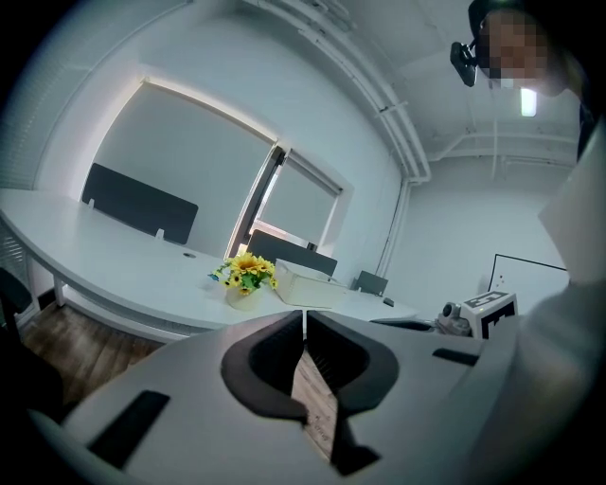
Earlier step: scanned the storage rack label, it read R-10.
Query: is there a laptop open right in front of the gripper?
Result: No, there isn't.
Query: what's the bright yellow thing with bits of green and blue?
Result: It's a bunch of artificial-looking flowers in a small pot.
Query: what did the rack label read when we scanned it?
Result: It read R-10.
Query: How far from the flowers at (248, 271) is the spot at (309, 283) in centimetres? Answer in a sentence.
Result: The flowers at (248, 271) lie at a distance from the spot at (309, 283) of about 29.9 cm.
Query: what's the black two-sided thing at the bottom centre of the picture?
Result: It's the gripper's pair of black jaws.
Query: depth from camera for the flowers at (248, 271)
Measure in centimetres. Answer in a sentence.
Result: The range from the camera to the flowers at (248, 271) is 38.7 cm.
